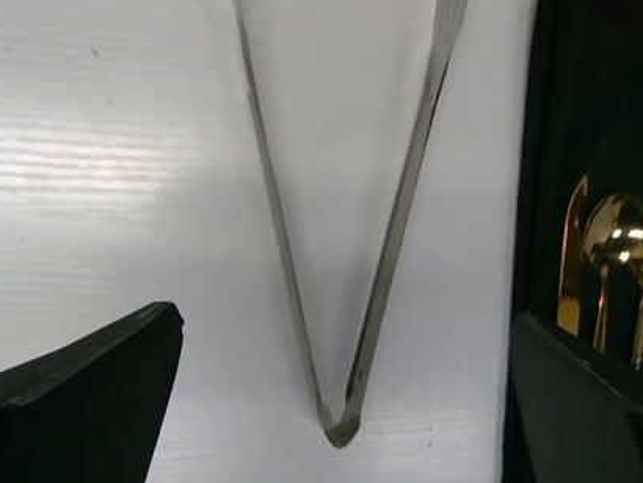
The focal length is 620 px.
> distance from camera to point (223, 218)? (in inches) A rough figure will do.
It's 13 inches away.
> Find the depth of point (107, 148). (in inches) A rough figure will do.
Around 12 inches.
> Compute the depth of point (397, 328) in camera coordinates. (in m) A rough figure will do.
Close to 0.34 metres.
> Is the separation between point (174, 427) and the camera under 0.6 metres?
yes
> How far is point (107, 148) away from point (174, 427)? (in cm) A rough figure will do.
It comes to 15 centimetres.
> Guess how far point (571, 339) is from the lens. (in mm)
About 117 millimetres.
